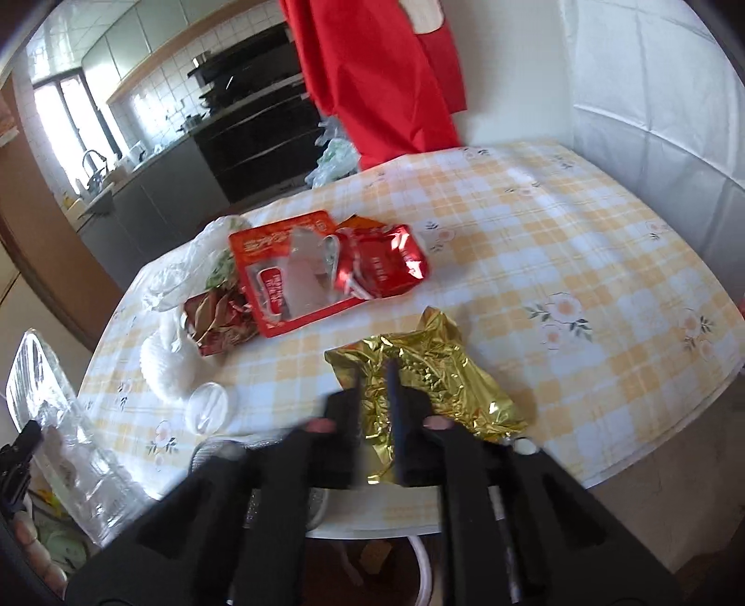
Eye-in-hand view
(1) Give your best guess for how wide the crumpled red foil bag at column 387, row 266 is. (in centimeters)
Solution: 8.8 cm
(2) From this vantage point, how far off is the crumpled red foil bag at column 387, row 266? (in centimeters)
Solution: 28.1 cm
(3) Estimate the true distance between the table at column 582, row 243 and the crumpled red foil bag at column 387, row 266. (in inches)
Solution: 9.7 in
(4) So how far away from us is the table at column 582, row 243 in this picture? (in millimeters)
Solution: 281 mm
